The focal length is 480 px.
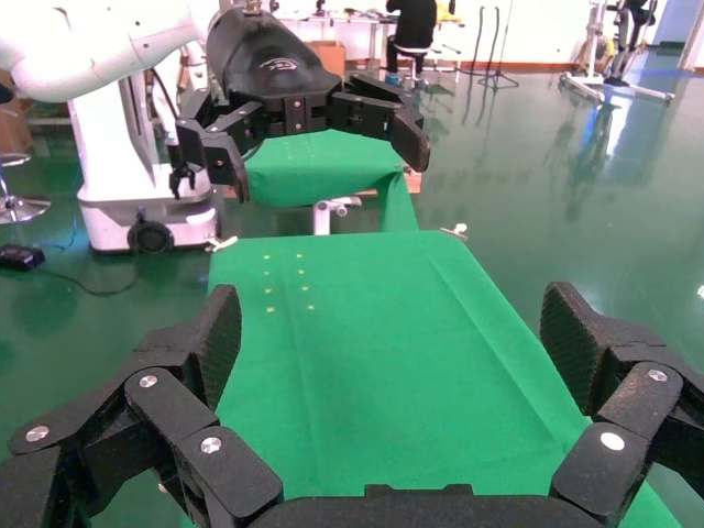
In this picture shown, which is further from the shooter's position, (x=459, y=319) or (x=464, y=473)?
(x=459, y=319)

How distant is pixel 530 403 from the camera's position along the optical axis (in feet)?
2.284

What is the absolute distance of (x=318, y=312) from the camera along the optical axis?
2.897ft

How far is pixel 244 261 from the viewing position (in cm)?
102.8

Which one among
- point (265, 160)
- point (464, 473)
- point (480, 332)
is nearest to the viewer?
point (464, 473)

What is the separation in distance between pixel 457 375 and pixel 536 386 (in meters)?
0.121

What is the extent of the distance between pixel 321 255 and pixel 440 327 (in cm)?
33.1

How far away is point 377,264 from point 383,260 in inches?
0.91

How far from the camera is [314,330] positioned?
2.751 feet

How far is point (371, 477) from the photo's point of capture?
1.960 ft

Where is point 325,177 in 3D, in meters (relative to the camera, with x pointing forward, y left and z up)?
(1.506, 0.084, 0.269)

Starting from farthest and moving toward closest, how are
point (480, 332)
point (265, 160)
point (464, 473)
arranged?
point (265, 160)
point (480, 332)
point (464, 473)

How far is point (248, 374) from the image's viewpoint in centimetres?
74.8

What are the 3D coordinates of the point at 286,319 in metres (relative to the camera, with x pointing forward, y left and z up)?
(0.866, 0.117, -0.100)

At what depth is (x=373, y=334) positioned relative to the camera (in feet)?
2.727

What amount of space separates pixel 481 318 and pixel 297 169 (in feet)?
2.734

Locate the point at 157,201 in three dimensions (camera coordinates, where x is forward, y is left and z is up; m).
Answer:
(2.076, 0.834, 0.266)

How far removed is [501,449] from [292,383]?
315 mm

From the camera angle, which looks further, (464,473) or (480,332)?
(480,332)

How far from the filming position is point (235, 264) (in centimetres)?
101.7

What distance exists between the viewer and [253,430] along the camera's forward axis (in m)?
0.659

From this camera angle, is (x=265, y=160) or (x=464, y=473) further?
(x=265, y=160)
